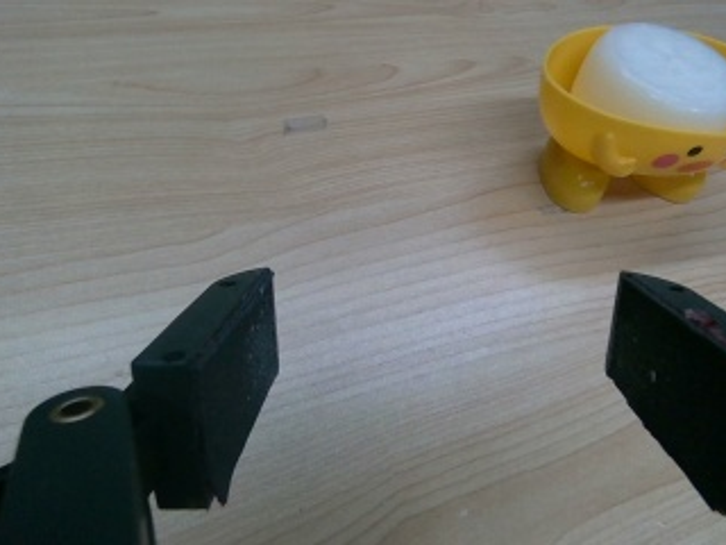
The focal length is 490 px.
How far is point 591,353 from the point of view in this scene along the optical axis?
0.187 m

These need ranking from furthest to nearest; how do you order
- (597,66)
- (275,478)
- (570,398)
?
(597,66) > (570,398) > (275,478)

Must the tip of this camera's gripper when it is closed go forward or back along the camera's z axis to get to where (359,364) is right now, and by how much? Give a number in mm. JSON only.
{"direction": "forward", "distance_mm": 61}

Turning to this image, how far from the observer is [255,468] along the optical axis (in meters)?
0.151

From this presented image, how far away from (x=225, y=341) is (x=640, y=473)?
0.516ft

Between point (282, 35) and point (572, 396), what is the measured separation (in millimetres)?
235

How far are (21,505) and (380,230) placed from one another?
16.6 cm

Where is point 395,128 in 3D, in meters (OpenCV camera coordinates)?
(0.017, -0.071, 0.243)

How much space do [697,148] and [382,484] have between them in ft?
0.572

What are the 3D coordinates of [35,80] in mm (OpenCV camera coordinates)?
(-146, -86, 228)

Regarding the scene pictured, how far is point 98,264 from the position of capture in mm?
182

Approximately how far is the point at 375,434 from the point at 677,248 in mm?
171

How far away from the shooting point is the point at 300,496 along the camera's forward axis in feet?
0.485

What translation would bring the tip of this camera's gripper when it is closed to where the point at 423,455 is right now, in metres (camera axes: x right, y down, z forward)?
(0.003, 0.052, 0.046)

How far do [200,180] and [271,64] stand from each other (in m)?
0.087

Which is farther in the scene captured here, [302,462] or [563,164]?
[563,164]

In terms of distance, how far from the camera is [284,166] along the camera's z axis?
220mm

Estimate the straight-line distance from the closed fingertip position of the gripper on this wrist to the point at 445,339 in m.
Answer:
0.073

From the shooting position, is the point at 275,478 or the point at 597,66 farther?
the point at 597,66

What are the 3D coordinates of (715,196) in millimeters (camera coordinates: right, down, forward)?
(187, -40, 248)

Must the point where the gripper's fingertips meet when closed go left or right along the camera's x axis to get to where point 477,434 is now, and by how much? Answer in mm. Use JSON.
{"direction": "right", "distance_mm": 22}

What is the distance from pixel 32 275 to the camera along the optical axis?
6.94 inches

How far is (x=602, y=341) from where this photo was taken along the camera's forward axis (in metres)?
0.190

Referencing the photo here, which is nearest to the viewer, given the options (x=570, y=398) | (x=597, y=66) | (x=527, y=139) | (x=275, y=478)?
(x=275, y=478)

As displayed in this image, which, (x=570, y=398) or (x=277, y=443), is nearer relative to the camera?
(x=277, y=443)

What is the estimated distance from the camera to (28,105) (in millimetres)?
219

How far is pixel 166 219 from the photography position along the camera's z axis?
7.73 inches
